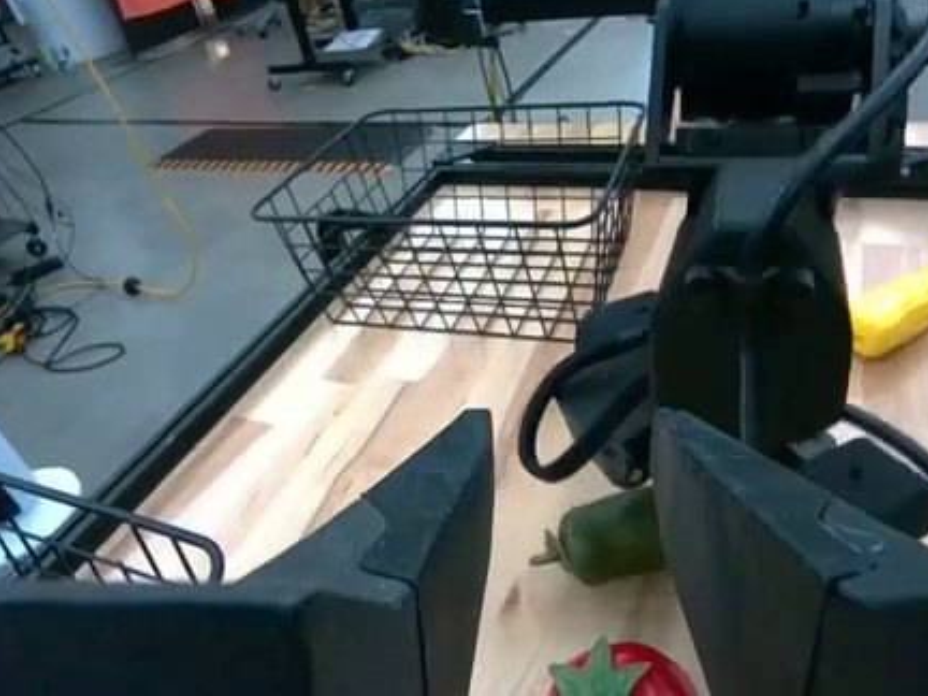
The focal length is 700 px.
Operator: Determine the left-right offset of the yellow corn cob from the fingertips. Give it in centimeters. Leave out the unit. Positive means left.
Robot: -25
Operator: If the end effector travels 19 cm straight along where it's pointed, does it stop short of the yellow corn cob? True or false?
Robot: true
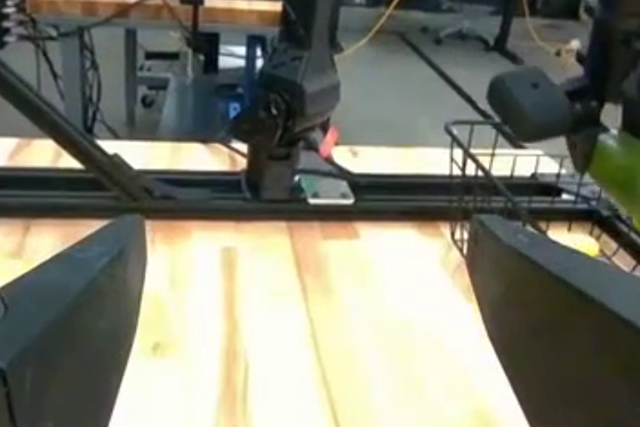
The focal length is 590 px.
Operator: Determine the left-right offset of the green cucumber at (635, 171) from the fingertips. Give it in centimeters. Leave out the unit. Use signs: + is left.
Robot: -24
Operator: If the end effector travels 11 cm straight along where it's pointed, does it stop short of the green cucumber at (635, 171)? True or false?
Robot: true
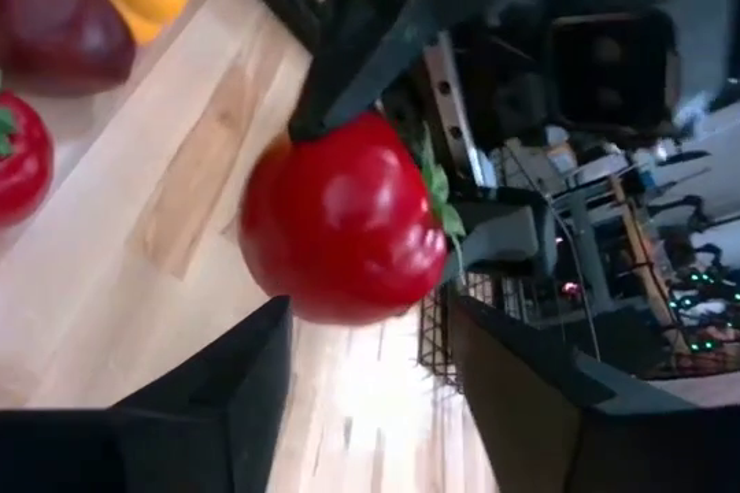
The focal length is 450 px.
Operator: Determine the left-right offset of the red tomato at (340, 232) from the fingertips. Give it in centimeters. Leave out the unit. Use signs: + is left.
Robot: +1
